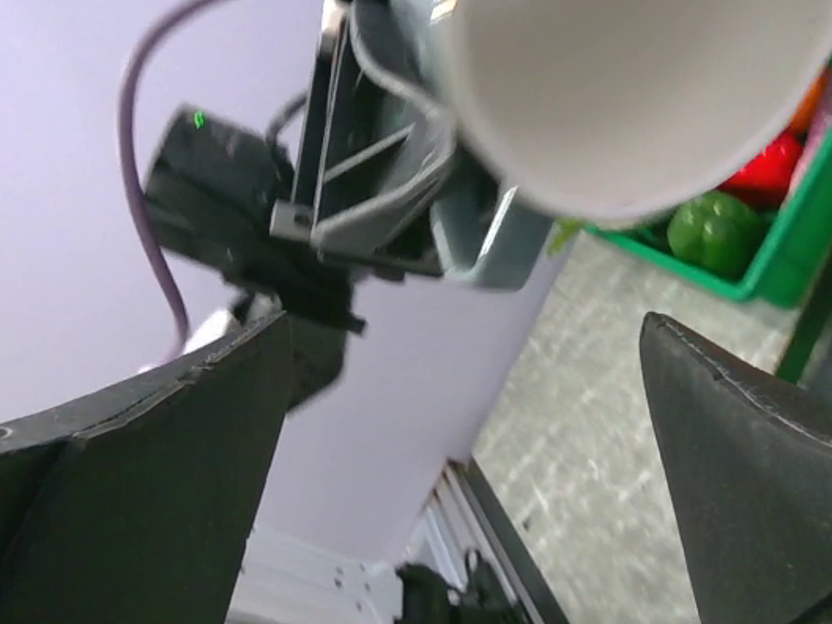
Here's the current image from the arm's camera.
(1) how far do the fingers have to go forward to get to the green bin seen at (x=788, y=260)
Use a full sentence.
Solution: The forward distance from the fingertips along the gripper's axis to the green bin seen at (x=788, y=260) is 0.215 meters.
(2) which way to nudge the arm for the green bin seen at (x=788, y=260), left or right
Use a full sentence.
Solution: Compared with the jaws, the green bin seen at (x=788, y=260) is off to the right.
